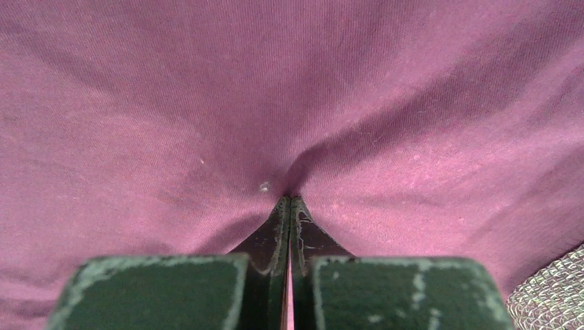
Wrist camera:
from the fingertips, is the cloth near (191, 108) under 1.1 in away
No.
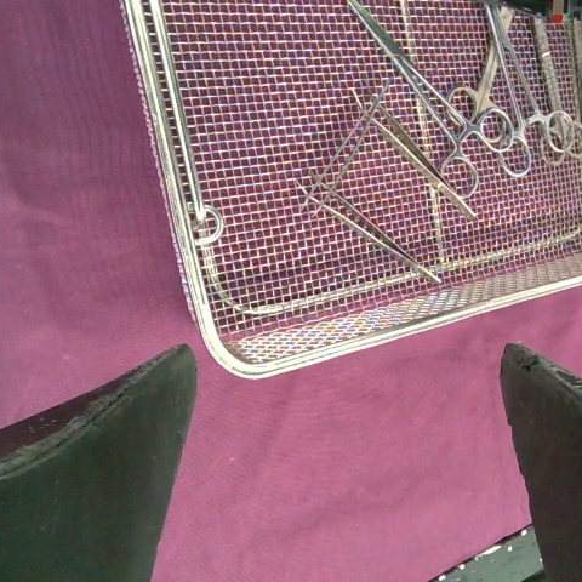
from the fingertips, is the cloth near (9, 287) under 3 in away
No.
